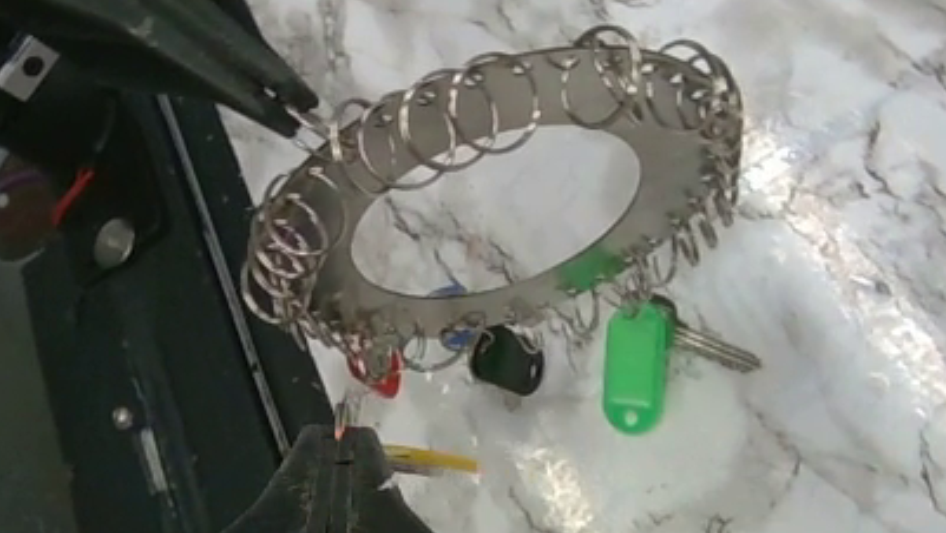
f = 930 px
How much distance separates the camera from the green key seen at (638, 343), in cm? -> Approximately 33.7 cm.
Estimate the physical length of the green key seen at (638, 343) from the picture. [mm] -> Approximately 47 mm.
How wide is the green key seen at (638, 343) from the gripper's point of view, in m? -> Approximately 0.022 m.
